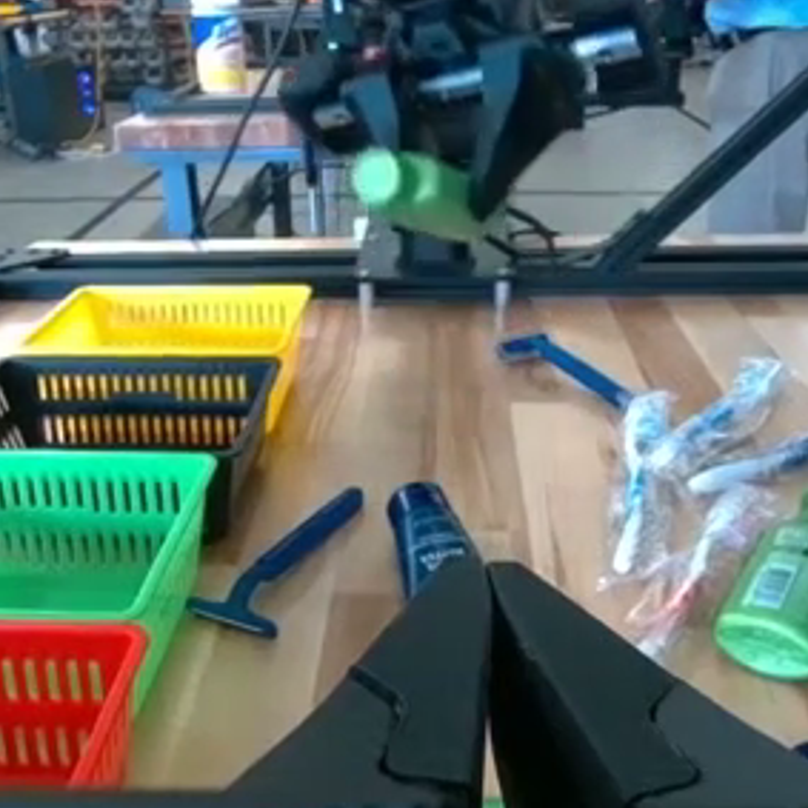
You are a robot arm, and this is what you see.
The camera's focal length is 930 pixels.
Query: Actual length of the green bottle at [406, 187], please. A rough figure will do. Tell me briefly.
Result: Looks like 51 mm.
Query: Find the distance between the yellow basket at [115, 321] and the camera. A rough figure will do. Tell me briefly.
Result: Looks like 614 mm.
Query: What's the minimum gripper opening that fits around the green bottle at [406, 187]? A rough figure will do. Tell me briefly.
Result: Maybe 32 mm.
